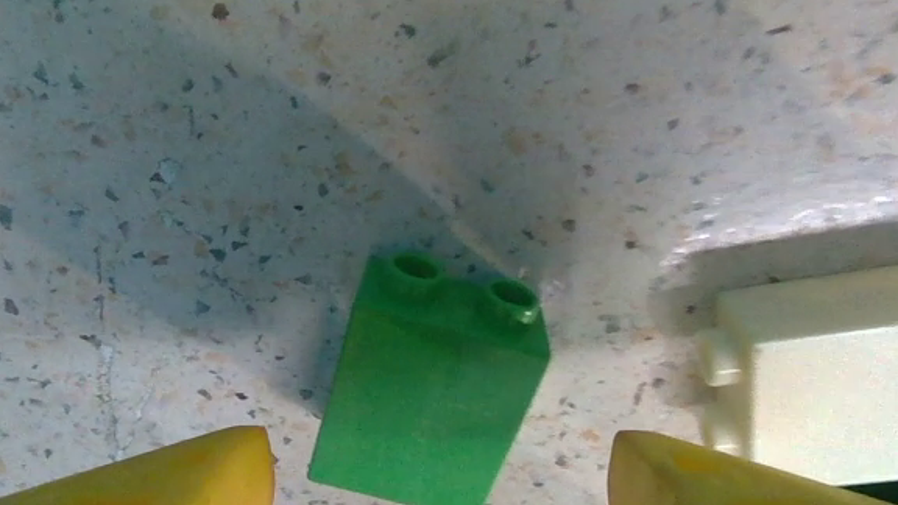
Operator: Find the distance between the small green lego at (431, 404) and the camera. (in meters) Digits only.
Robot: 0.097
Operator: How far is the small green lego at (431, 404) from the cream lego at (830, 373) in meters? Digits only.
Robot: 0.061
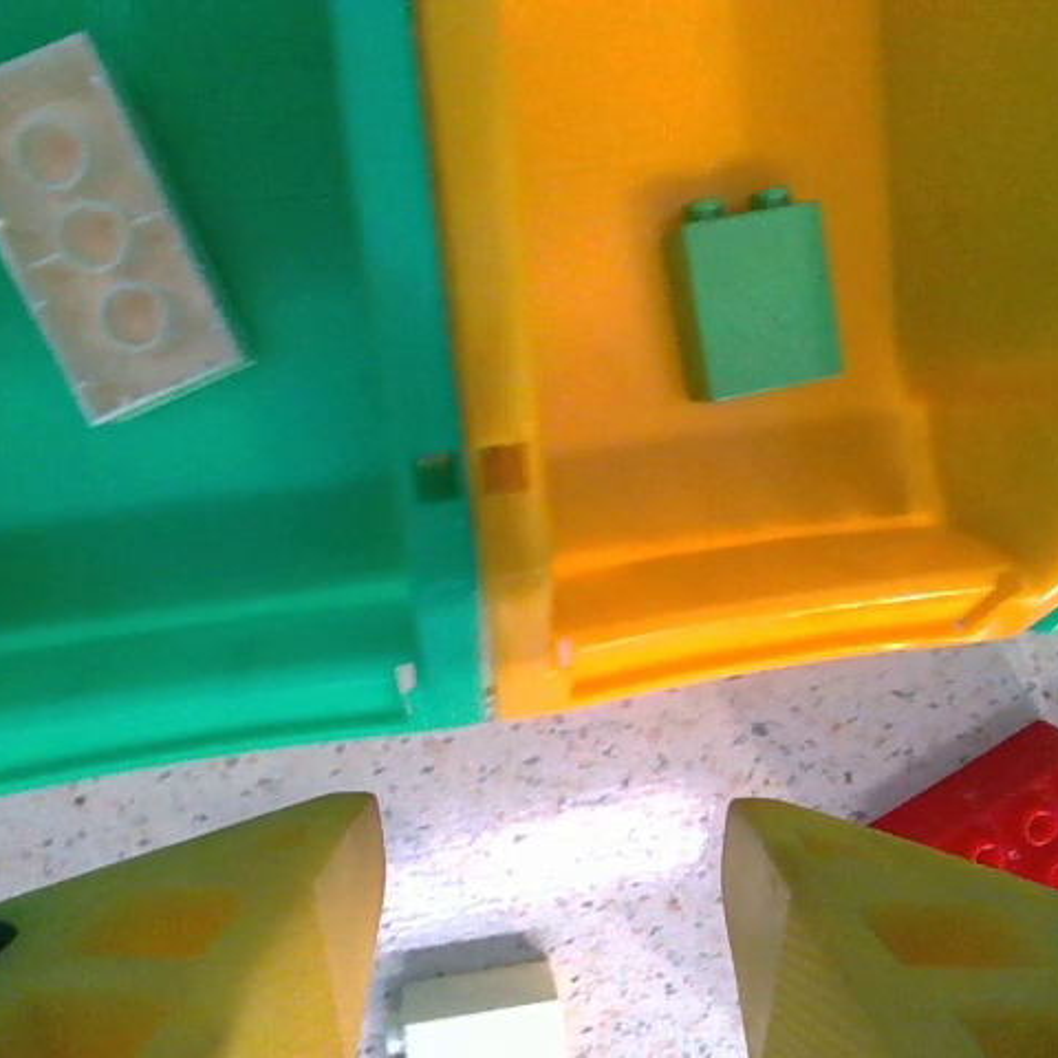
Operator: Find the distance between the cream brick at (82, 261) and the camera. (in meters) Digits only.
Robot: 0.160
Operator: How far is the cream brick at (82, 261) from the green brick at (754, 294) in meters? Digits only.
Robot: 0.134
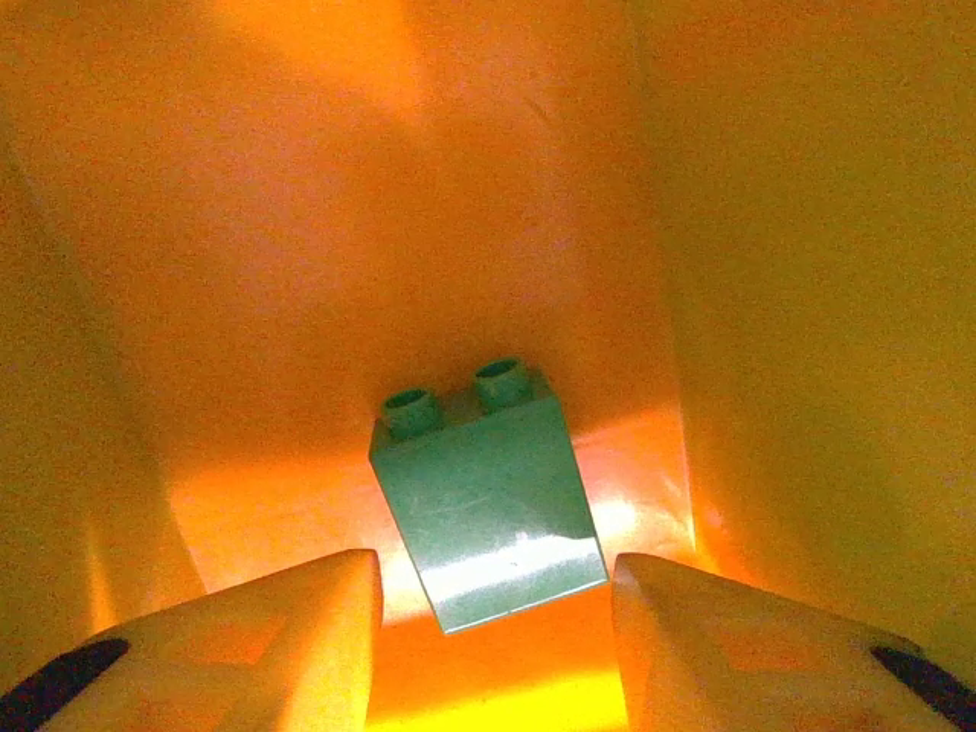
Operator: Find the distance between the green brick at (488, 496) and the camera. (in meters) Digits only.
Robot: 0.094
